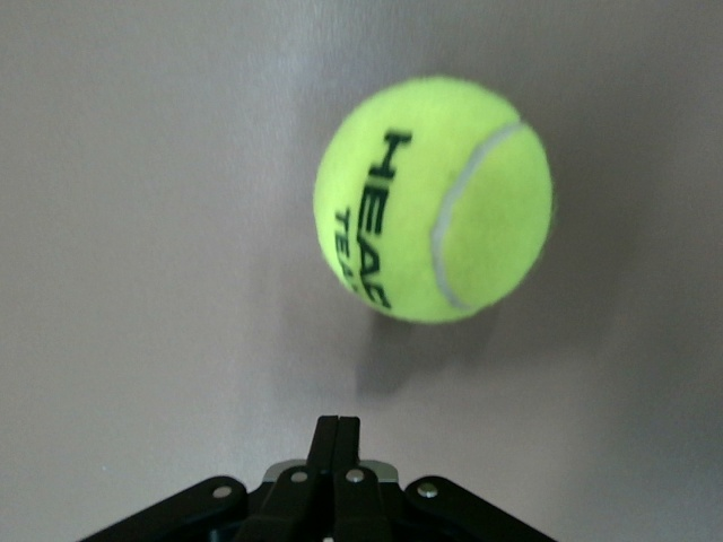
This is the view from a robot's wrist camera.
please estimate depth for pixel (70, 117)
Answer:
15.1 centimeters
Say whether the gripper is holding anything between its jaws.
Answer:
No, the gripper's jaws are closed and empty.
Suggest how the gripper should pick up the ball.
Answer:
Open wide, grip gently around its middle
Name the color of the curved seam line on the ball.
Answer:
Pale grayish white
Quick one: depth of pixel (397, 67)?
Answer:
14.1 centimeters
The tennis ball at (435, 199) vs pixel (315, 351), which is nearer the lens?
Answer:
The tennis ball at (435, 199)
